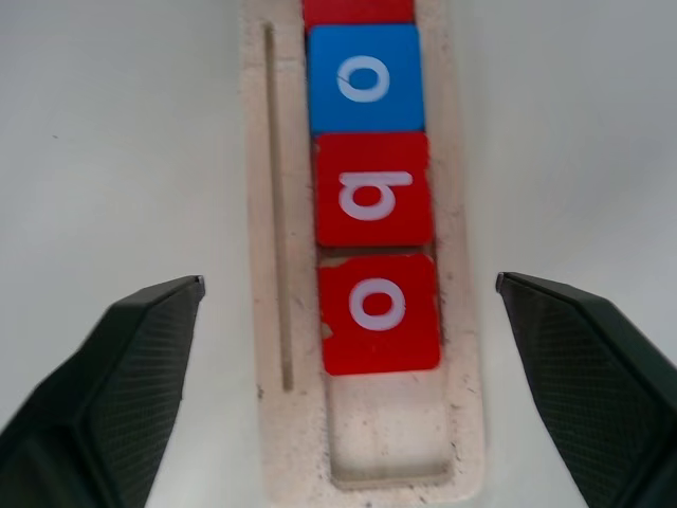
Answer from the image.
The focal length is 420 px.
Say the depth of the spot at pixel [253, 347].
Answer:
11.8 cm
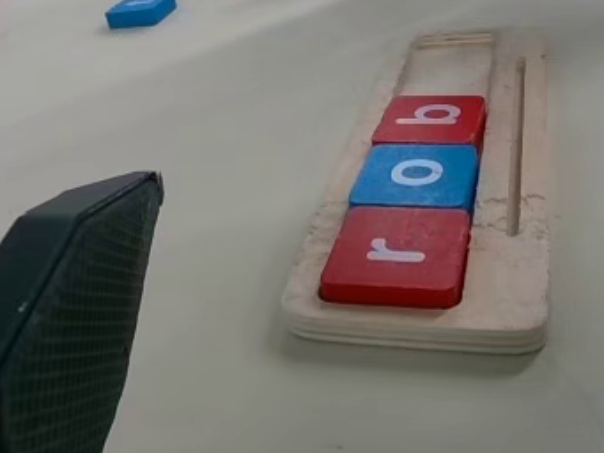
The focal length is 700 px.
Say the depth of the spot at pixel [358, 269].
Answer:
15.0 cm
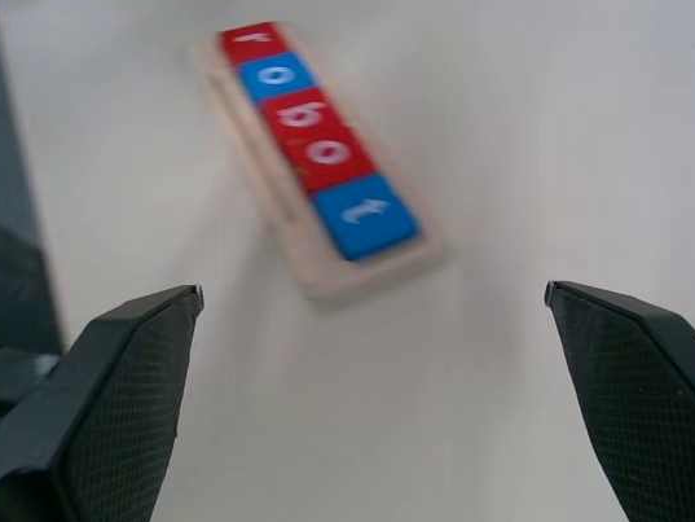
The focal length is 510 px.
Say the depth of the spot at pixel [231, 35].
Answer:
27.6 cm
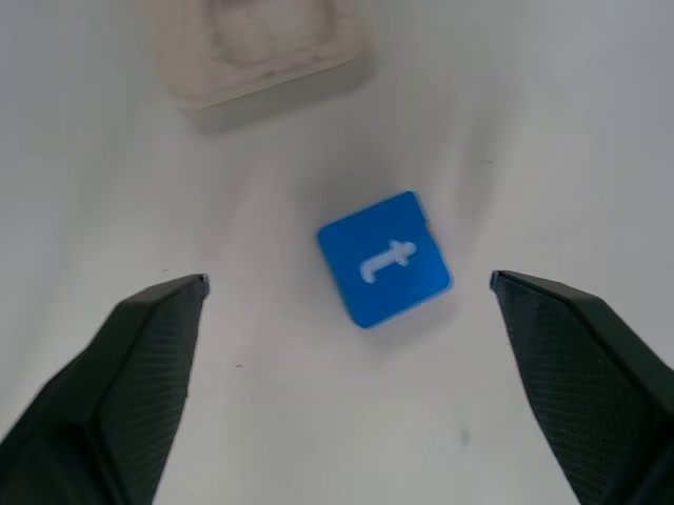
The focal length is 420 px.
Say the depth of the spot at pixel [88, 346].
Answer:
6.4 cm
